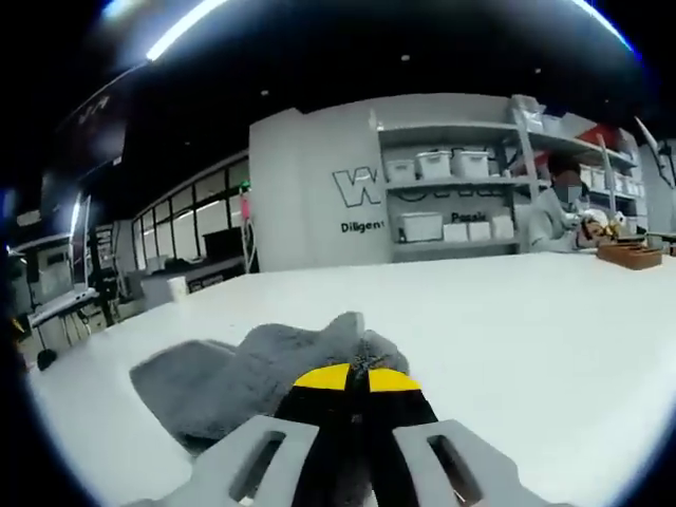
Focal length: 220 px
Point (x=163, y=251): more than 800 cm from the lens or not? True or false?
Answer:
False
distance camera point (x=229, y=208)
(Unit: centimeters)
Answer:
I'd say 335.1 cm.
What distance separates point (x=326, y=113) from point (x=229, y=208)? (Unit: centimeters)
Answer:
approx 223.2 cm
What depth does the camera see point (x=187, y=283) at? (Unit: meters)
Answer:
It's roughly 1.771 m from the lens.
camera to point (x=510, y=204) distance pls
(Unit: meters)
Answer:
Looks like 2.080 m.
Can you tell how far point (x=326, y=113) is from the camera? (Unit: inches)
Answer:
Somewhere near 93.4 in.
